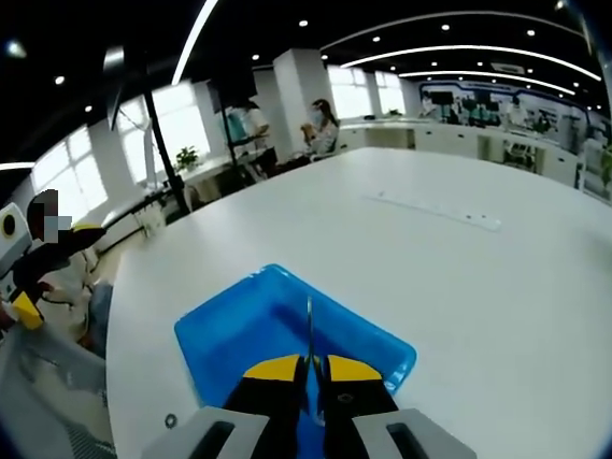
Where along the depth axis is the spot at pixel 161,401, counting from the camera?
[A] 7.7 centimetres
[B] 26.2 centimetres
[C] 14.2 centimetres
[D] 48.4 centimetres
[C] 14.2 centimetres
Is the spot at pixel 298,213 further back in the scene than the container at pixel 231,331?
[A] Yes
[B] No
[A] Yes
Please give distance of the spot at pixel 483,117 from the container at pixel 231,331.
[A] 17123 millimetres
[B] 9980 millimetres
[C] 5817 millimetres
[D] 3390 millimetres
[C] 5817 millimetres
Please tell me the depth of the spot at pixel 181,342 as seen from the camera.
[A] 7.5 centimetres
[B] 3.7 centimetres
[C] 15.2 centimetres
[C] 15.2 centimetres
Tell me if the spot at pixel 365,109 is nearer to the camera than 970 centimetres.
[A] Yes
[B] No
[A] Yes
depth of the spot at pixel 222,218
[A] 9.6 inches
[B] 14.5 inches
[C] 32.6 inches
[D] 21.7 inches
[D] 21.7 inches
